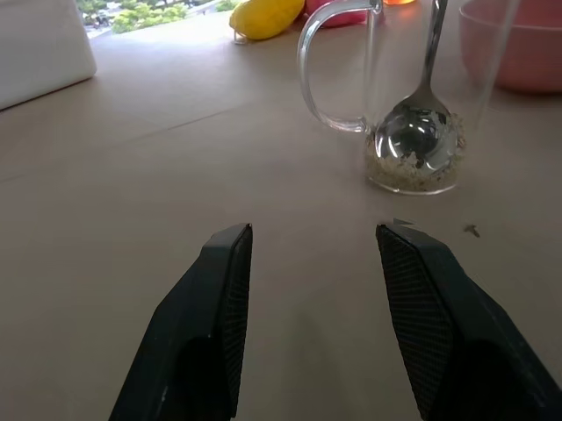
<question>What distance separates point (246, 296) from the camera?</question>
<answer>8.4 centimetres</answer>
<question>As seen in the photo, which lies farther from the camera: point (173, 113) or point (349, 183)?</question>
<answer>point (173, 113)</answer>
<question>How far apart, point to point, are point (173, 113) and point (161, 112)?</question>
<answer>1.4 centimetres</answer>
